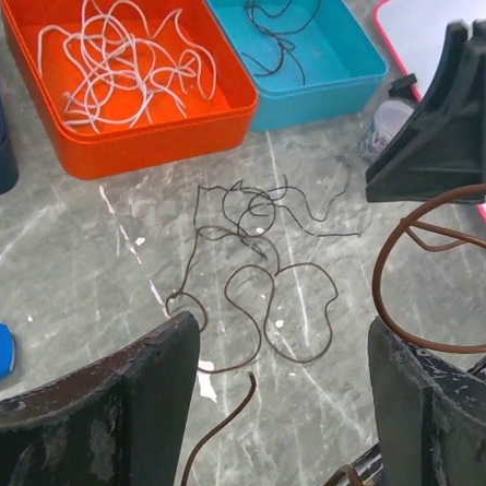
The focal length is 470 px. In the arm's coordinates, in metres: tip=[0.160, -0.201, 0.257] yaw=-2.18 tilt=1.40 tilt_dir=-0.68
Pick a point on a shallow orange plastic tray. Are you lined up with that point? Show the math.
Shallow orange plastic tray: at (111, 152)
Spot straight below the gripper: (167, 433)
Error right in the picture ≈ -0.084 m
Error up in the picture ≈ 0.215 m
Picture right, in the arm's axes = (cos(yaw), sin(yaw)) = (cos(-2.18), sin(-2.18)) = (-0.572, -0.820)
Picture up, in the arm's axes = (-sin(yaw), cos(yaw)) = (0.820, -0.572)
Move = error right × picture right + error up × picture up = -0.084 × (-0.572, -0.820) + 0.215 × (0.820, -0.572) = (0.224, -0.054) m
Target = tip + move = (0.160, -0.201) + (0.224, -0.054) = (0.384, -0.255) m
Length of the move = √(0.224² + (-0.054)²) = 0.230 m
Lined up (within 0.02 m)? 0.230 ≥ 0.02, so no
